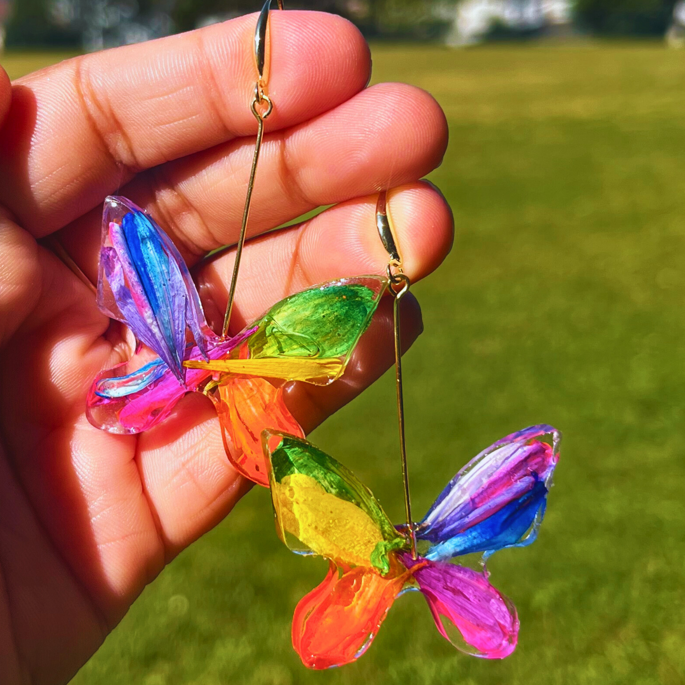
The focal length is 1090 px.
The gold earring wire located at (398, 295), length end to end? (in m)
Somewhere around 0.051 m.
Does the rainbow butterfly located at (205, 355) measure less than 0.02 m from side to side?
No.
Let me know the length of the butterfly wing located at (307, 333). (in m)
0.027 m, roughly.
